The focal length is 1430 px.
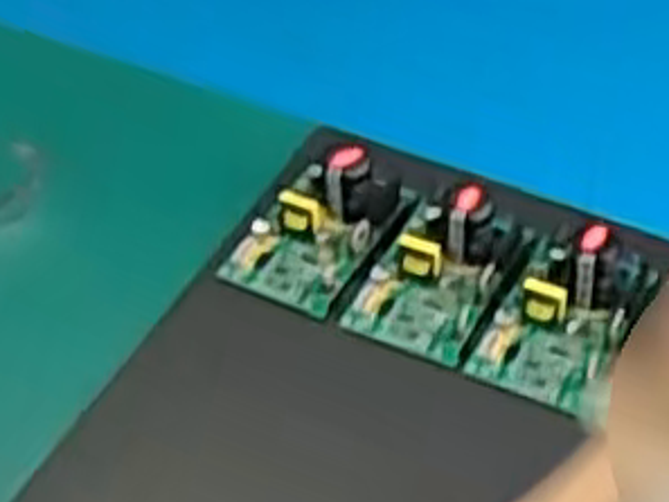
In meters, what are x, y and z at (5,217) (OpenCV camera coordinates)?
(-0.191, -0.020, 0.848)

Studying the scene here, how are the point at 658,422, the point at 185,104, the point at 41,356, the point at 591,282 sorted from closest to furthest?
the point at 658,422
the point at 591,282
the point at 41,356
the point at 185,104

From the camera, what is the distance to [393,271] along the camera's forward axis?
77.6 centimetres

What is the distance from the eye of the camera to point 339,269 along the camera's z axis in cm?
78.1

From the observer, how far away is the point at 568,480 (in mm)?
360

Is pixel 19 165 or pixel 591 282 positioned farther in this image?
pixel 19 165

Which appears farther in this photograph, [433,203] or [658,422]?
[433,203]

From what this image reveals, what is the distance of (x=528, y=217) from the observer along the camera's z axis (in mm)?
803

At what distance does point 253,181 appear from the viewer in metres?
0.891

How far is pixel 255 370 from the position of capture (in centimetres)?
76.2

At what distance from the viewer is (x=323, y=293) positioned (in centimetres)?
77.5

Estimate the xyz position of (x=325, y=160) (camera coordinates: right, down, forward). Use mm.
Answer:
(-5, -50, 796)

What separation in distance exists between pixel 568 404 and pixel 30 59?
42.6 centimetres

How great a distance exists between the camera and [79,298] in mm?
843

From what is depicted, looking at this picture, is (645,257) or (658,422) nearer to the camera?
(658,422)

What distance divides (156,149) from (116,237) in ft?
0.219

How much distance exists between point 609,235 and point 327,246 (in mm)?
156

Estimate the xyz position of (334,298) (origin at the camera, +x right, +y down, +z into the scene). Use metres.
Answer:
(0.000, 0.026, 0.772)

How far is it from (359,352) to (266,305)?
5.8 cm

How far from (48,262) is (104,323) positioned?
48 mm

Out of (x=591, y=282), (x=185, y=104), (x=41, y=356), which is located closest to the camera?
(x=591, y=282)

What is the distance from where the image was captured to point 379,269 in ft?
2.552

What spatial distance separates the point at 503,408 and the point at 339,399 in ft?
0.286
